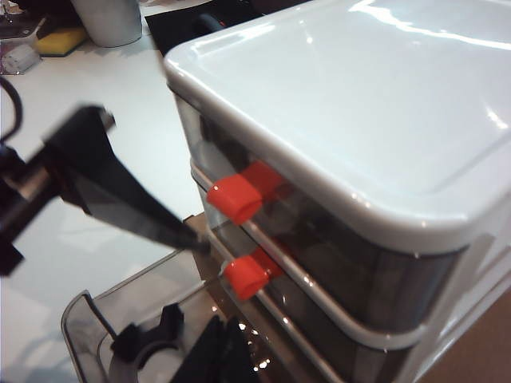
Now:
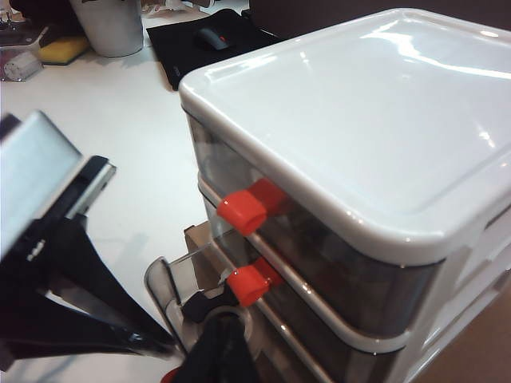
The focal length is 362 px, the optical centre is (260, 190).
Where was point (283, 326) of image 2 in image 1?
[285, 319]
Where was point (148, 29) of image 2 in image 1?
[146, 17]
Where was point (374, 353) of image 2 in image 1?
[384, 350]
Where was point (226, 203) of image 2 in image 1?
[216, 188]
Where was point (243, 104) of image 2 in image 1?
[234, 78]
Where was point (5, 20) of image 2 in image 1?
[2, 13]
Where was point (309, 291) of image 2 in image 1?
[311, 284]
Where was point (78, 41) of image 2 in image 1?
[76, 32]
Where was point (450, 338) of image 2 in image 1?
[466, 329]
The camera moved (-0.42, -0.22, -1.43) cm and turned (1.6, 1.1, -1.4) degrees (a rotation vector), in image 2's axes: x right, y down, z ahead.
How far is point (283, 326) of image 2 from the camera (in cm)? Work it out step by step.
In image 1: (285, 319)
Lens distortion: small
With the camera's turn undone = (285, 319) rotated by (-1.6, -1.1, 1.4) degrees = (275, 331)
Parallax in x = 275 - 283 = -8 px, too small to triangulate
Depth by eye ≈ 17.1 cm
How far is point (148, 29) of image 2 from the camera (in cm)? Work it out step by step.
In image 1: (146, 17)
Lens distortion: small
With the camera's turn undone = (146, 17) rotated by (-1.6, -1.1, 1.4) degrees = (144, 25)
Parallax in x = 144 - 148 = -4 px, too small to triangulate
Depth by eye ≈ 94.7 cm
